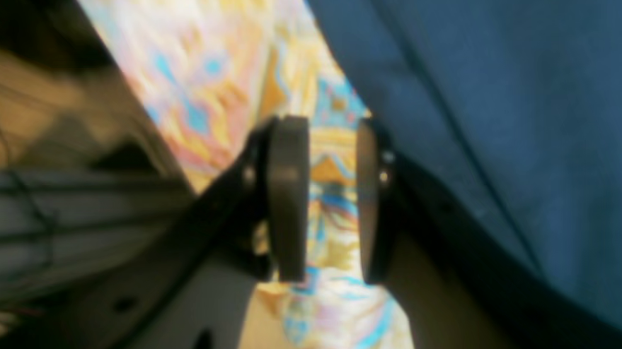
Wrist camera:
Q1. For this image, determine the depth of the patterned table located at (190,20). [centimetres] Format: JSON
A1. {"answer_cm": 20.8}

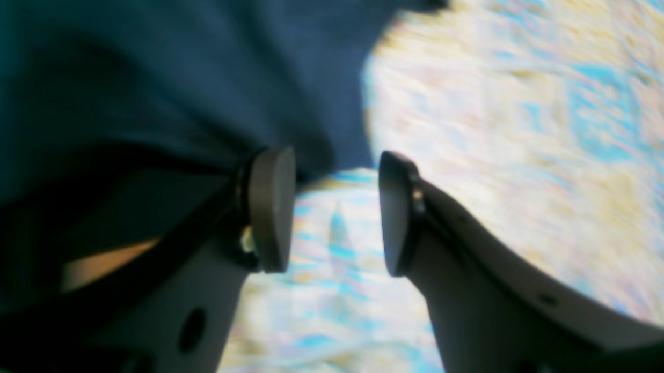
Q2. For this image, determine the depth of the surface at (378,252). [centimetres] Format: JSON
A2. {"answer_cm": 18.9}

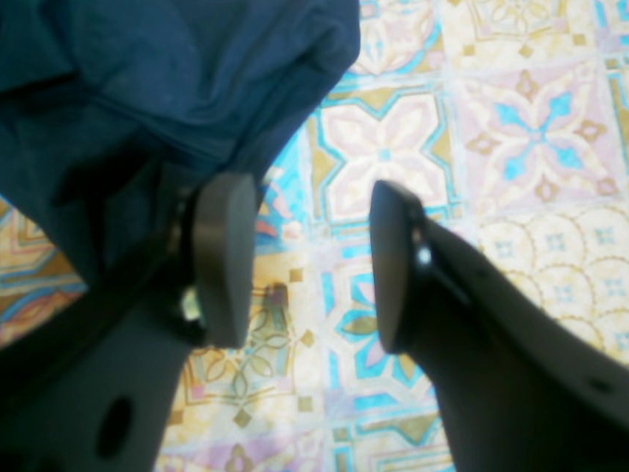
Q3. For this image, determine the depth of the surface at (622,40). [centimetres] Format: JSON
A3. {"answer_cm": 24.4}

